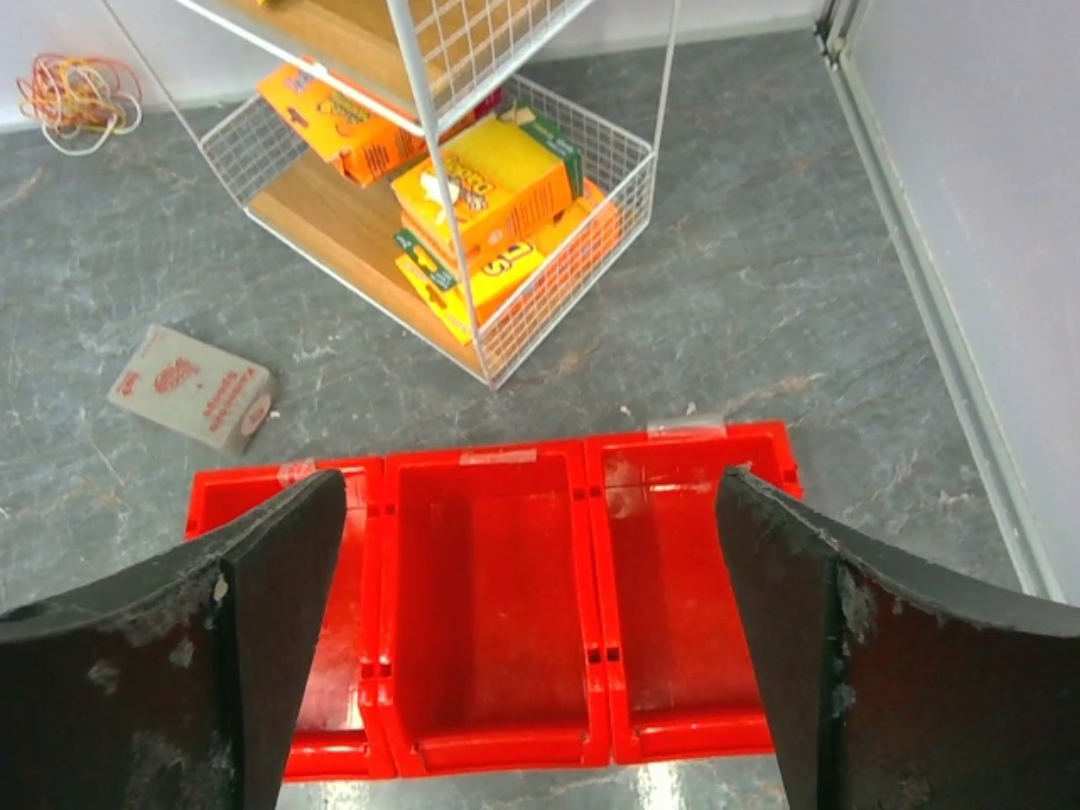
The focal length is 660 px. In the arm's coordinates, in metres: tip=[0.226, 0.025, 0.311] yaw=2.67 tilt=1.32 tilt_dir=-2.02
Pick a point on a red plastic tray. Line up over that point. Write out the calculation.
Red plastic tray: at (684, 699)
Where the gripper would land: (573, 615)
Error right in the image ≈ 0.062 m
Error up in the image ≈ -0.042 m
Image right, in the arm's axes = (cos(yaw), sin(yaw)) = (cos(2.67), sin(2.67)) = (-0.891, 0.454)
Image up, in the arm's axes = (-sin(yaw), cos(yaw)) = (-0.454, -0.891)
Move = error right * image right + error up * image up = 0.062 * (-0.891, 0.454) + (-0.042) * (-0.454, -0.891) = (-0.036, 0.066) m
Goal = tip + move = (0.226, 0.025) + (-0.036, 0.066) = (0.190, 0.091) m
Length of the move = sqrt((-0.036)^2 + 0.066^2) = 0.075 m
Lined up before moving (within 0.02 m)? 0.075 >= 0.02, so no
